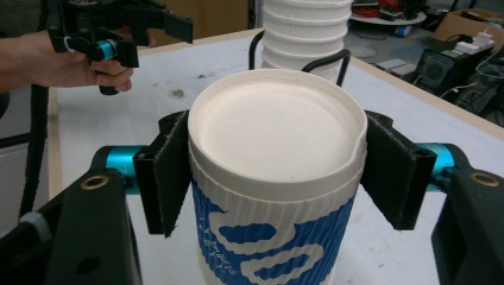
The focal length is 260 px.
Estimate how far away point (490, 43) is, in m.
1.335
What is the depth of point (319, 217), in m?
0.079
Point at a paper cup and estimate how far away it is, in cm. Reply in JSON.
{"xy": [278, 122], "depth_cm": 9.2}
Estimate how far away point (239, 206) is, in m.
0.076
